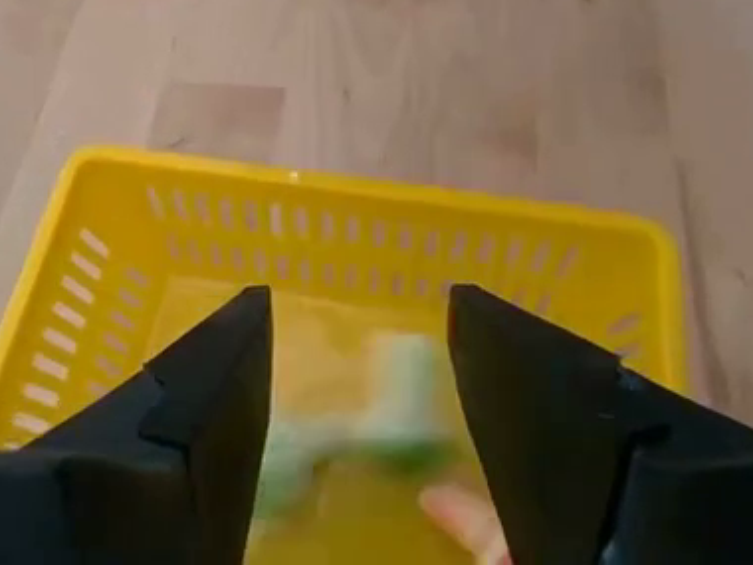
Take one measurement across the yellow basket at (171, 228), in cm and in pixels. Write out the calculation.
Physical size ≈ 15.4 cm
Opposite edges: (10, 301), (672, 244)
Size in pixels = √((672 − 10)² + (301 − 244)²) = 664 px
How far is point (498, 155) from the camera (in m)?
0.226
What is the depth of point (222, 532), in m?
0.072
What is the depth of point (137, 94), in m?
0.251
